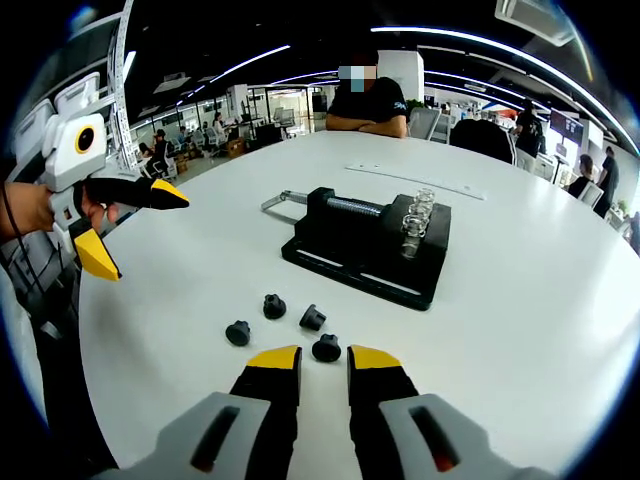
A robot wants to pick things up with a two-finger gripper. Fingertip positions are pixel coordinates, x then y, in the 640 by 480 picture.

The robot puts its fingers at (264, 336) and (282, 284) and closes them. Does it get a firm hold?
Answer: Yes

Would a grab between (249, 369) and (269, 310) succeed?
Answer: No

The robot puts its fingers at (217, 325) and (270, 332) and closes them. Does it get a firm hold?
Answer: Yes

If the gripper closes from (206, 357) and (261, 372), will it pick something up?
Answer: No

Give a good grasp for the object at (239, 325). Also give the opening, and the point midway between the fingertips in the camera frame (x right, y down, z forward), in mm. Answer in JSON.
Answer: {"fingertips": [[219, 349], [261, 319]], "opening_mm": 42, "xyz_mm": [-62, 65, 142]}

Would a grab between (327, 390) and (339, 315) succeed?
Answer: Yes

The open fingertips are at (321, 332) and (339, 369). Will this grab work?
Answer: Yes

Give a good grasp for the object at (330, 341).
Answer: [[295, 346], [360, 353]]

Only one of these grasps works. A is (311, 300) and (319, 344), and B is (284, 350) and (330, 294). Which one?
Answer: B

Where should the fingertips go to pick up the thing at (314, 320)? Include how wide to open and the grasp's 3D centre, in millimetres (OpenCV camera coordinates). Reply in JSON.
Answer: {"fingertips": [[295, 315], [335, 322]], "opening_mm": 31, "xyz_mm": [-6, 53, 152]}

